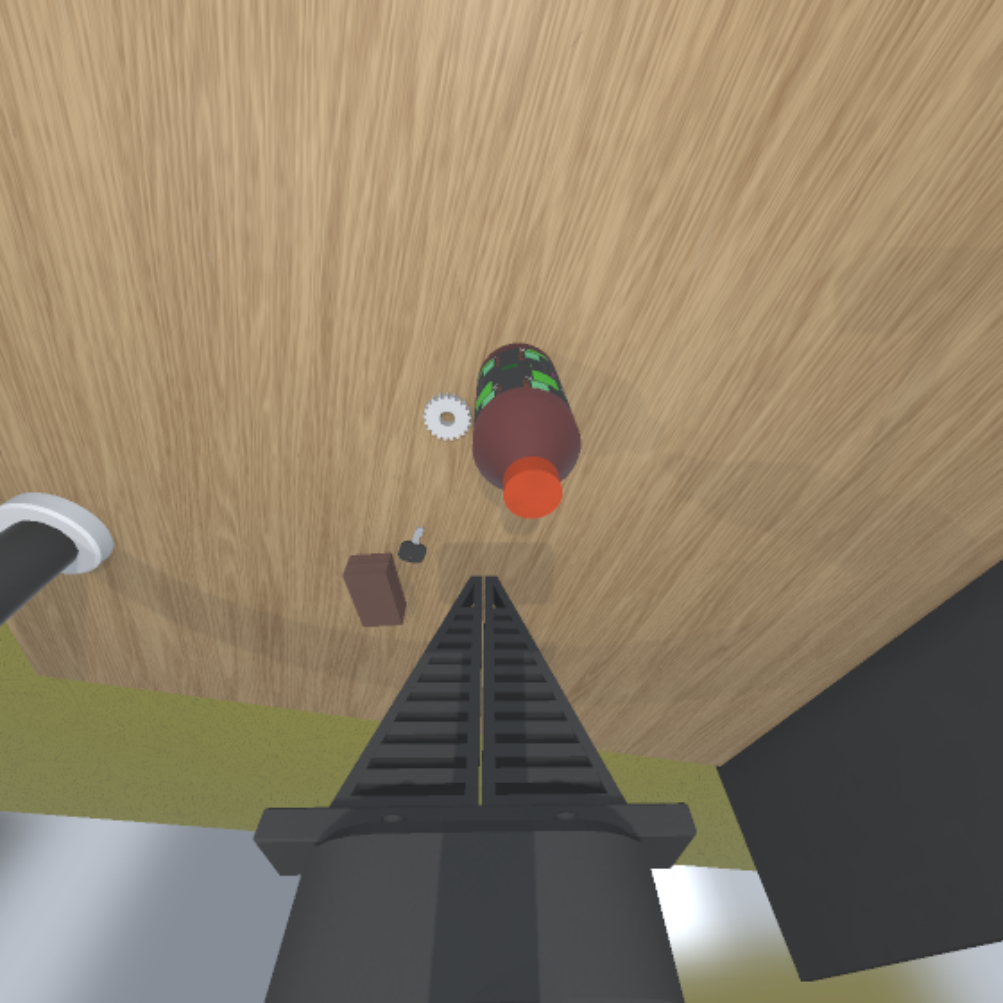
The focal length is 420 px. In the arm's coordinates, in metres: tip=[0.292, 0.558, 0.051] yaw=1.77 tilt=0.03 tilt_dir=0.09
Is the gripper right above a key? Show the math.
Key: pixel (412, 548)
Going straight down, the gripper lands at: (486, 460)
Error right in the image ≈ -0.075 m
Error up in the image ≈ -0.179 m
Image right, in the arm's axes = (cos(yaw), sin(yaw)) = (cos(1.77), sin(1.77)) = (-0.198, 0.980)
Image up, in the arm's axes = (-sin(yaw), cos(yaw)) = (-0.980, -0.198)
Move = error right × image right + error up × image up = -0.075 × (-0.198, 0.980) + (-0.179) × (-0.980, -0.198) = (0.190, -0.038) m
New position = tip + move = (0.292, 0.558) + (0.190, -0.038) = (0.482, 0.520) m
Distance to move = √(0.190² + (-0.038)²) = 0.194 m
Lined up (within 0.02 m)? 0.194 ≥ 0.02, so no
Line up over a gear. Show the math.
Gear: pixel (443, 425)
Going straight down, the gripper lands at: (486, 460)
Error right in the image ≈ -0.037 m
Error up in the image ≈ -0.034 m (measured parallel to the ground, though from here the point appears above the landing spot)
Image right, in the arm's axes = (cos(yaw), sin(yaw)) = (cos(1.77), sin(1.77)) = (-0.198, 0.980)
Image up, in the arm's axes = (-sin(yaw), cos(yaw)) = (-0.980, -0.198)
Move = error right × image right + error up × image up = -0.037 × (-0.198, 0.980) + (-0.034) × (-0.980, -0.198) = (0.041, -0.030) m
New position = tip + move = (0.292, 0.558) + (0.041, -0.030) = (0.333, 0.528) m
Distance to move = √(0.041² + (-0.030)²) = 0.051 m
Lined up to begin with (within 0.02 m)? 0.051 ≥ 0.02, so no
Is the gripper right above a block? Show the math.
Block: pixel (375, 590)
Going straight down, the gripper lands at: (486, 460)
Error right in the image ≈ -0.112 m
Error up in the image ≈ -0.213 m
Image right, in the arm's axes = (cos(yaw), sin(yaw)) = (cos(1.77), sin(1.77)) = (-0.198, 0.980)
Image up, in the arm's axes = (-sin(yaw), cos(yaw)) = (-0.980, -0.198)
Move = error right × image right + error up × image up = -0.112 × (-0.198, 0.980) + (-0.213) × (-0.980, -0.198) = (0.231, -0.068) m
New position = tip + move = (0.292, 0.558) + (0.231, -0.068) = (0.523, 0.490) m
Distance to move = √(0.231² + (-0.068)²) = 0.241 m
Lined up (within 0.02 m)? 0.241 ≥ 0.02, so no
